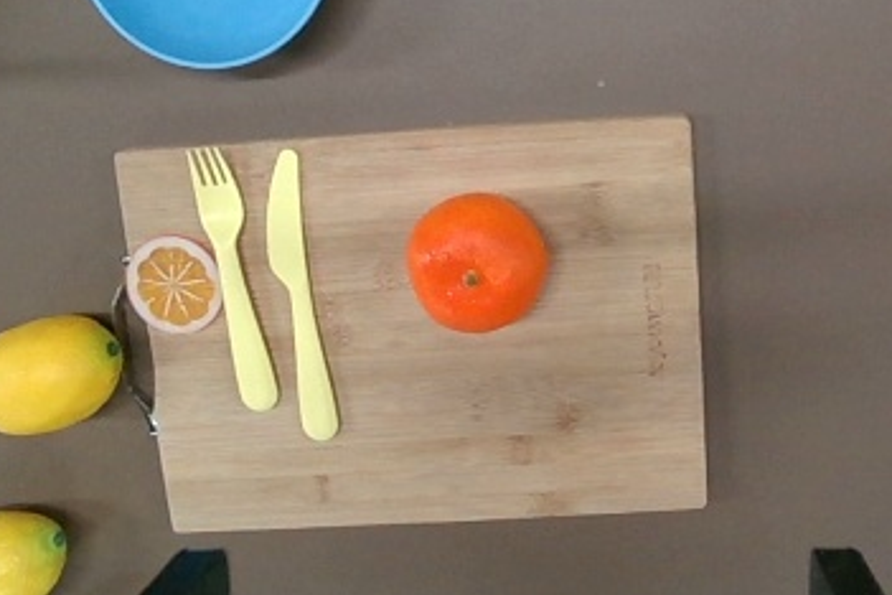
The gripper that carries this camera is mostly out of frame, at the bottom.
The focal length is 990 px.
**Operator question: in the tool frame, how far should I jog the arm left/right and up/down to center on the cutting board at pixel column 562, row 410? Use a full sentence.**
It's 0.3 cm to the left and 10.0 cm down in the gripper's frame.

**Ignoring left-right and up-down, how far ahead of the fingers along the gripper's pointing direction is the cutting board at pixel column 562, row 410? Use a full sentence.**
The cutting board at pixel column 562, row 410 lies ahead of the gripper tips, along the gripper axis, by 41.4 cm.

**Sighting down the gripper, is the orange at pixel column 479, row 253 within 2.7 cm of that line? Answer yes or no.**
No.

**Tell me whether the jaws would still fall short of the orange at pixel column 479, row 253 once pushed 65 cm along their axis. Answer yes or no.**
No.

